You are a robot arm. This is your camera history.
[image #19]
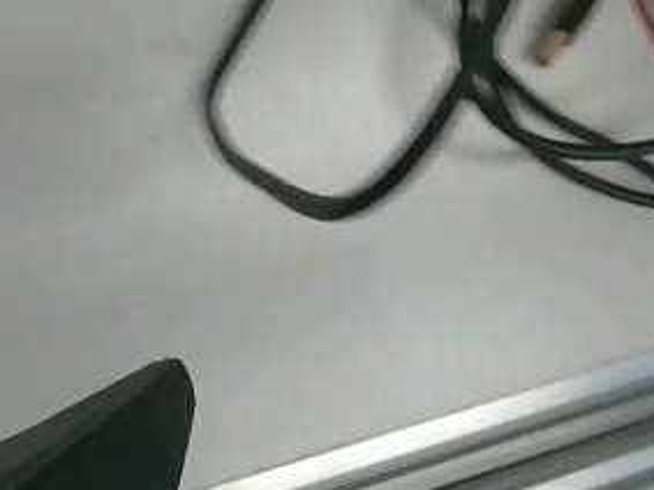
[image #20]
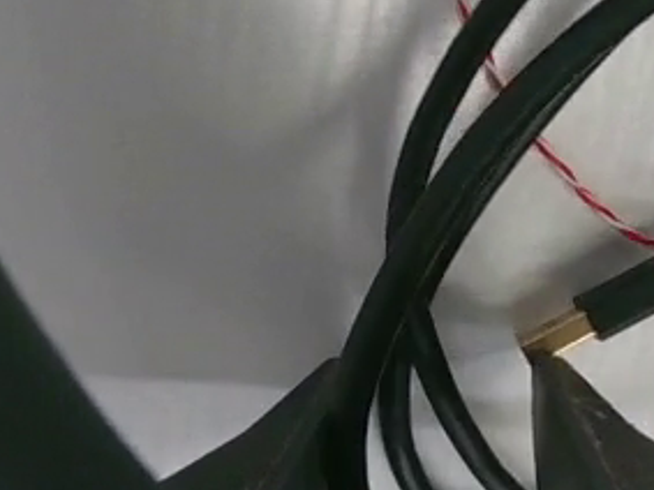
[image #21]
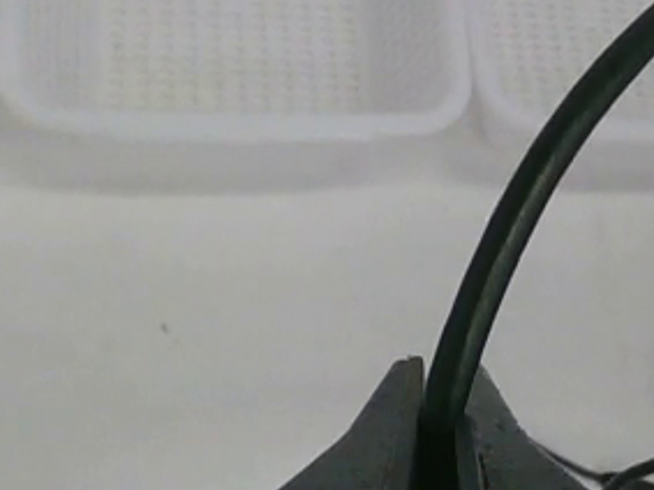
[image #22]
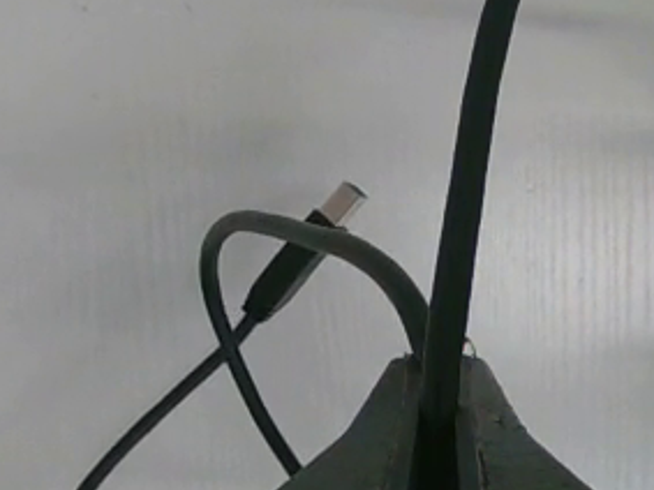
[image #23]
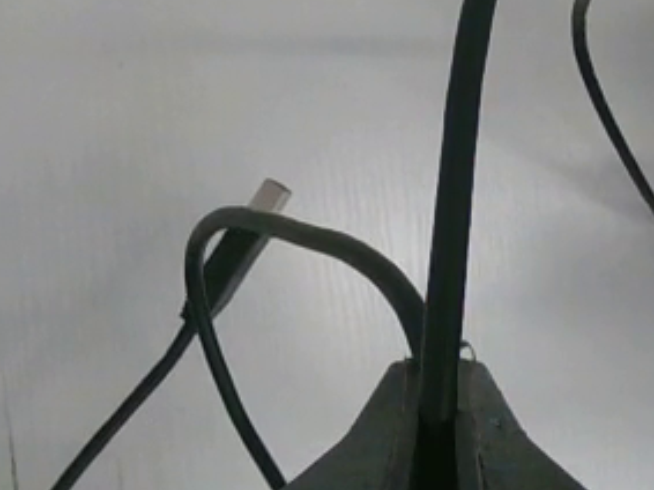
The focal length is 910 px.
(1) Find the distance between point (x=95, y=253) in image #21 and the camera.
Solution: Estimated at 59.3 cm.
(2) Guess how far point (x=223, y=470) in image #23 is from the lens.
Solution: About 39.6 cm from the camera.
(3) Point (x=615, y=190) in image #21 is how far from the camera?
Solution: Point (x=615, y=190) in image #21 sits about 66.0 cm away.
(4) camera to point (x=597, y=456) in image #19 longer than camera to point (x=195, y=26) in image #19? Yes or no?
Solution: Yes.
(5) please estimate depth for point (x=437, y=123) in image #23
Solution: The camera is 40.4 cm from point (x=437, y=123) in image #23.
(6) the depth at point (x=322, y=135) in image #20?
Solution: About 13.8 cm from the camera.
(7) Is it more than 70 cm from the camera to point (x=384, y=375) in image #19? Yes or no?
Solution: No.
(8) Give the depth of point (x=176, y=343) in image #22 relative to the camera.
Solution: About 36.3 cm from the camera.
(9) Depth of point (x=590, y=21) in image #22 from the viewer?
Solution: It's roughly 34.9 cm from the lens.
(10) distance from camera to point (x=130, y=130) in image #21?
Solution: Roughly 51.0 cm from the viewpoint.
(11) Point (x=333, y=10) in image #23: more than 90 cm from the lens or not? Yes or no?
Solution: No.
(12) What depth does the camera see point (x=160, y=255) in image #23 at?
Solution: The depth is 39.5 cm.
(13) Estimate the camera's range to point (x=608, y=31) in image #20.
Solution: About 11.9 cm.
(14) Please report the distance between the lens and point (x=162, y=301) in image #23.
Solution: Roughly 39.5 cm from the viewpoint.
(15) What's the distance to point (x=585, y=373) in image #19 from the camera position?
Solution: 36.5 cm from the camera.
